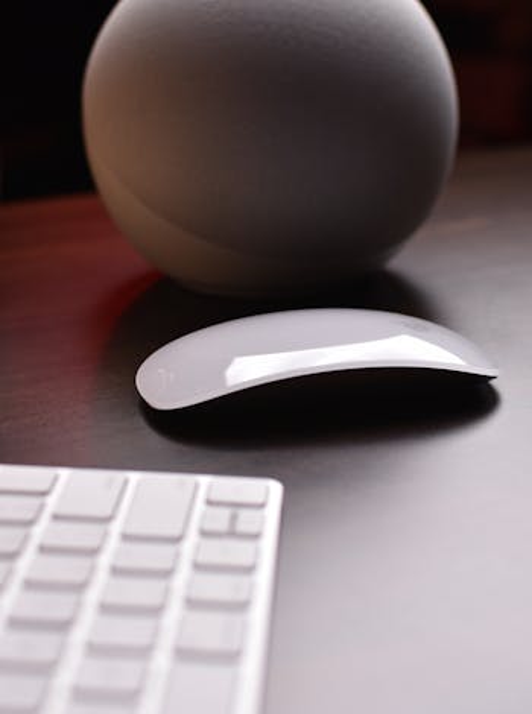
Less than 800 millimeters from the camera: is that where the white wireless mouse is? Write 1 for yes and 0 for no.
1
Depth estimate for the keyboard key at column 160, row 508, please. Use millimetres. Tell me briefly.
Around 408 millimeters.
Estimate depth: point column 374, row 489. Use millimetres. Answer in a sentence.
It's about 442 millimeters away.
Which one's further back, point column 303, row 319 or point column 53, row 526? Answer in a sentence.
Point column 303, row 319 is farther.
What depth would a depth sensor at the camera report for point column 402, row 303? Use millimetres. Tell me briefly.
581 millimeters, roughly.
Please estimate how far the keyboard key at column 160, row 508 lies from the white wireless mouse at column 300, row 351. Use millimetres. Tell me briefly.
90 millimeters
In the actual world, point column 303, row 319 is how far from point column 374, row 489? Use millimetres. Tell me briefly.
Roughly 80 millimeters in a straight line.
